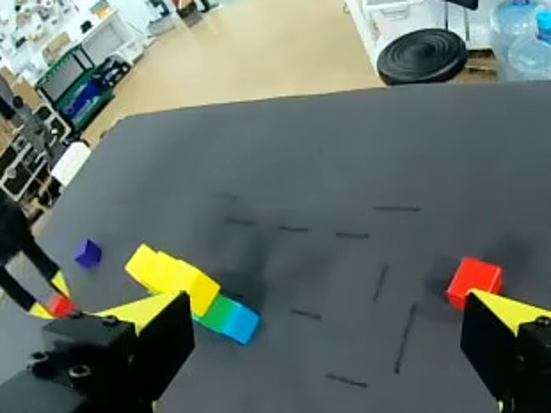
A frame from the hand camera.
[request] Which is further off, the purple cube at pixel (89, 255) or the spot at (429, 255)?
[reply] The purple cube at pixel (89, 255).
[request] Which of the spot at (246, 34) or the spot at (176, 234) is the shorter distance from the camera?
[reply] The spot at (176, 234).
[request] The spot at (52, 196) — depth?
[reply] 257.1 cm.
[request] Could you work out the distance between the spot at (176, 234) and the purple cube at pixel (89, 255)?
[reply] 16.8 cm.
